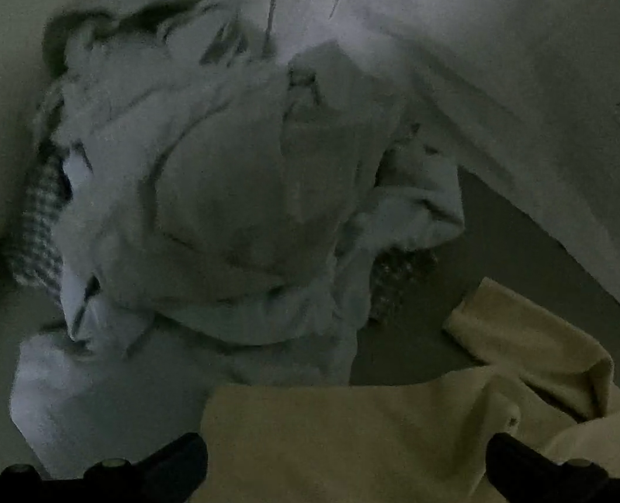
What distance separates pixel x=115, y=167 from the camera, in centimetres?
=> 22.4
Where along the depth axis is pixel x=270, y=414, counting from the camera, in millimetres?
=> 241
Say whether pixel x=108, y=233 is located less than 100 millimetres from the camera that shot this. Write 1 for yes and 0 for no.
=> 0
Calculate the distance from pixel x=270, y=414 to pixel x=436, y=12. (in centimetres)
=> 35.2
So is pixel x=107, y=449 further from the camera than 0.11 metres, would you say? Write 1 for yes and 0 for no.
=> 1
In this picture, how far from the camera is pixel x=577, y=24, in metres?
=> 0.272
